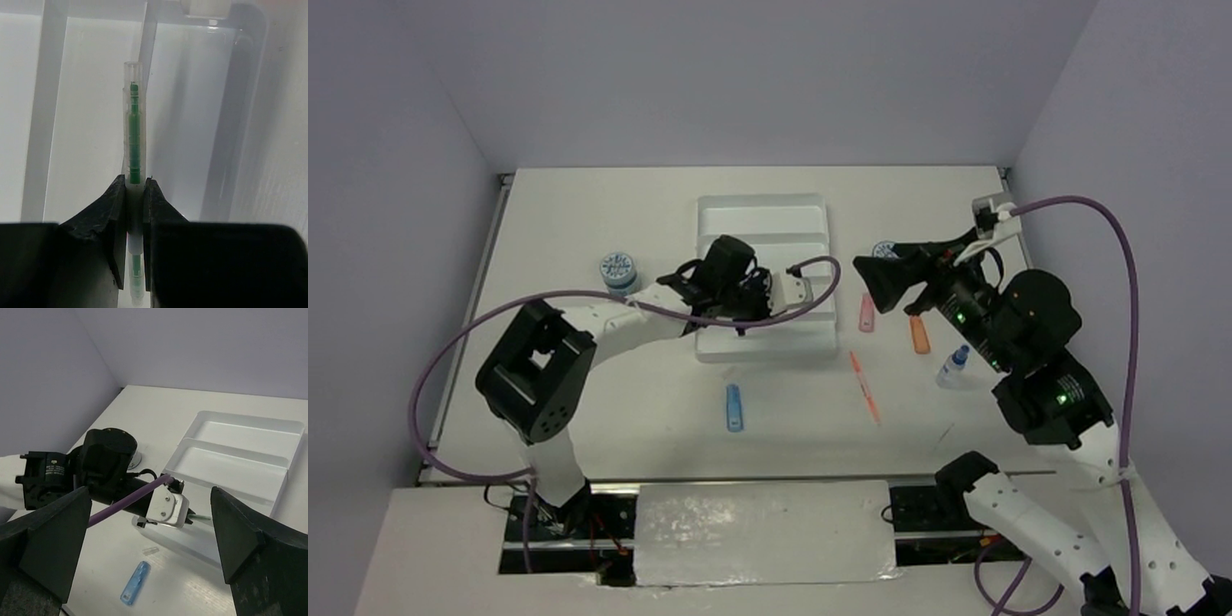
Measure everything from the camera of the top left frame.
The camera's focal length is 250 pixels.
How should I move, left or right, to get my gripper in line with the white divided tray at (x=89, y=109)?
Left
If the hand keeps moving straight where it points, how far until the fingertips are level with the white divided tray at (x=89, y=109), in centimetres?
About 8.7 cm
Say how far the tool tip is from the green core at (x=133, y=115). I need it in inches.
About 2.3 in
